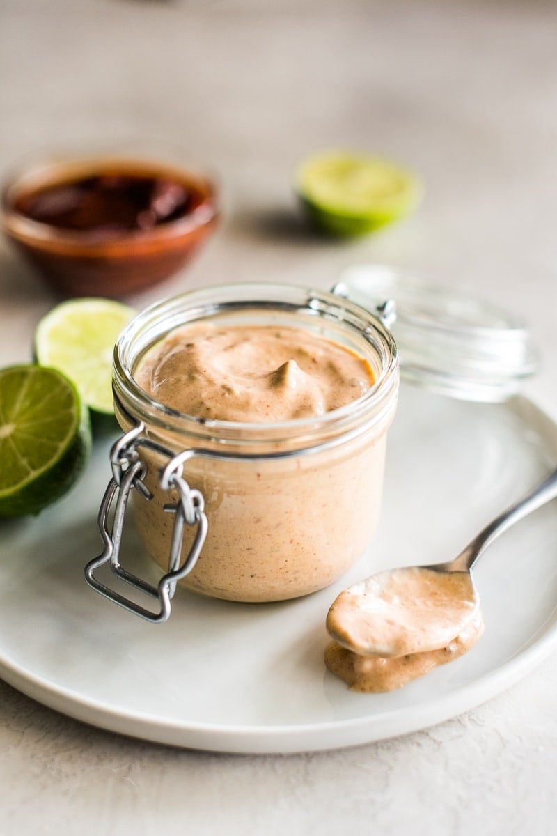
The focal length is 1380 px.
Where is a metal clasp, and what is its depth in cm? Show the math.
Pixel: (118, 501)
Edge pixels: (143, 425), (147, 620)
Span in the image = √((147 - 143)² + (620 - 425)²) = 195 px
True span ≈ 4.9 cm
Depth = focal length × true span / span in the image = 1380 × 4.9 / 195 = 34.7 cm
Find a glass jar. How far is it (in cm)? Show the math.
Pixel: (252, 467)
Edge pixels: (162, 618), (310, 289)
Span in the image = √((310 - 162)² + (618 - 289)²) = 361 px
True span ≈ 9.4 cm
Depth = focal length × true span / span in the image = 1380 × 9.4 / 361 = 35.9 cm
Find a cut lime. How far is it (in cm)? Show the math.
Pixel: (355, 191)
Edge pixels: (294, 187), (420, 196)
Span in the image = √((420 - 294)² + (196 - 187)²) = 126 px
True span ≈ 5.6 cm
Depth = focal length × true span / span in the image = 1380 × 5.6 / 126 = 61.3 cm
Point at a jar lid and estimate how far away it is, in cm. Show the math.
Pixel: (445, 334)
Edge pixels: (342, 274), (522, 380)
Span in the image = √((522 - 342)² + (380 - 274)²) = 209 px
True span ≈ 6.8 cm
Depth = focal length × true span / span in the image = 1380 × 6.8 / 209 = 44.9 cm
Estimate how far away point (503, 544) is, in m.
0.397
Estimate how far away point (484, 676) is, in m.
0.348
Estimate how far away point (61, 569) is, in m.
0.388
